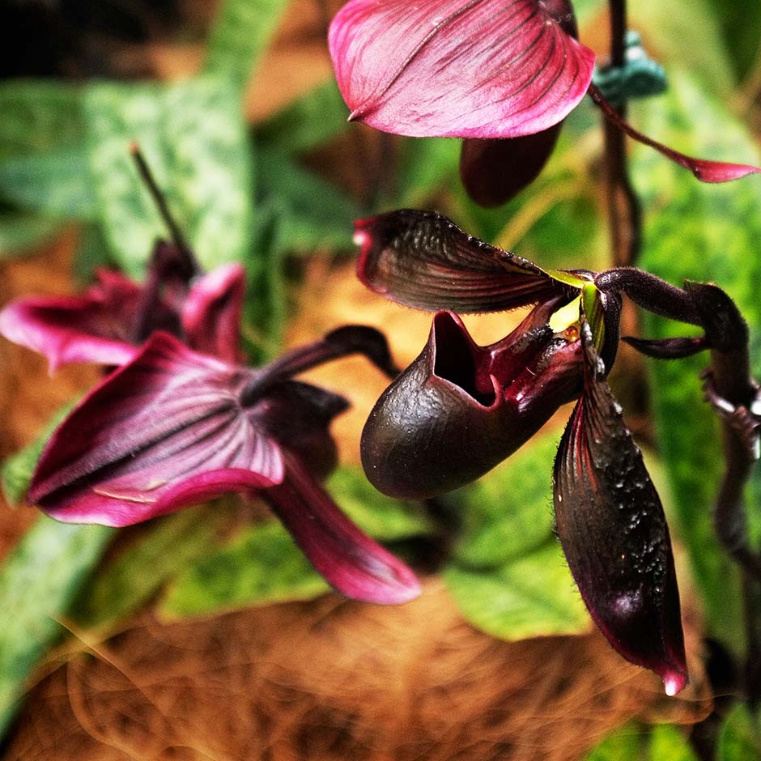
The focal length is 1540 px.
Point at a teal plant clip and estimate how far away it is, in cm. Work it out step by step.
Position in the image: (631, 74)
Opposite edges: (604, 95), (656, 60)
Size in the image = √((656 - 604)² + (95 - 60)²) = 63 px
True size ≈ 1.2 cm
Distance from the camera = focal length · true size / size in the image = 1540 · 1.2 / 63 = 29.3 cm
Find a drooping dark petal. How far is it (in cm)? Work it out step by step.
Position in the image: (618, 533)
Opposite edges: (583, 325), (670, 693)
Size in the image = √((670 - 583)² + (693 - 325)²) = 378 px
True size ≈ 5.7 cm
Distance from the camera = focal length · true size / size in the image = 1540 · 5.7 / 378 = 23.2 cm
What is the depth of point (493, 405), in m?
0.236
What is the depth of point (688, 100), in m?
0.381
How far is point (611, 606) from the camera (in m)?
0.231
